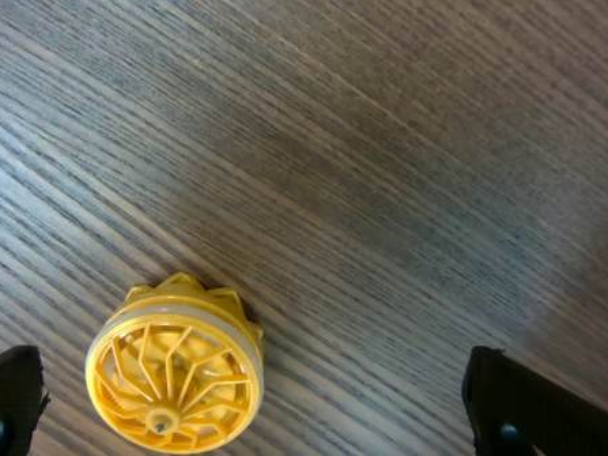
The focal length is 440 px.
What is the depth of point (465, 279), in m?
0.135
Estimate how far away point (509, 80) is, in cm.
11.5
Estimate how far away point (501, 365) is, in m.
0.083
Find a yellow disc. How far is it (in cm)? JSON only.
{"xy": [174, 361], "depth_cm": 12.2}
